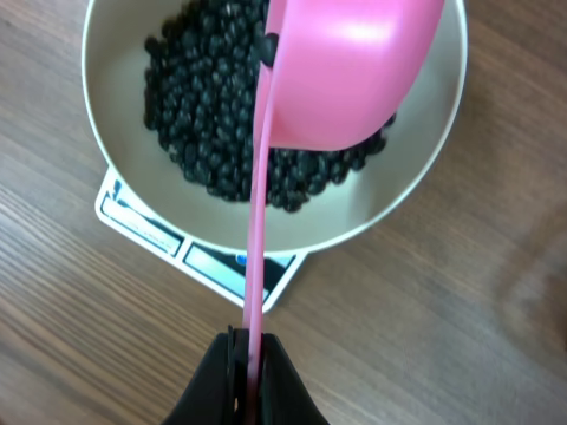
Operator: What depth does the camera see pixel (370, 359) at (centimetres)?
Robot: 30.1 centimetres
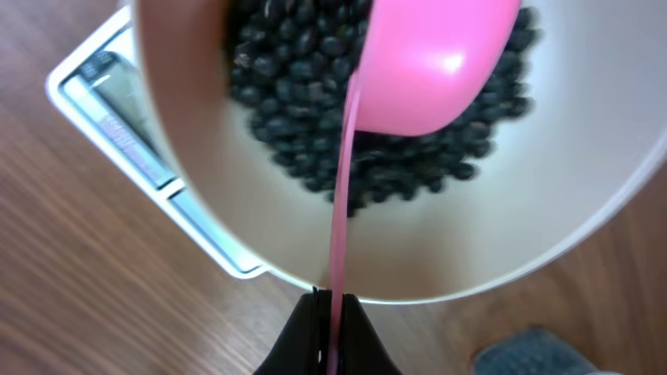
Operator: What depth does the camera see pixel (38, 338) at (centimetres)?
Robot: 23.8 centimetres
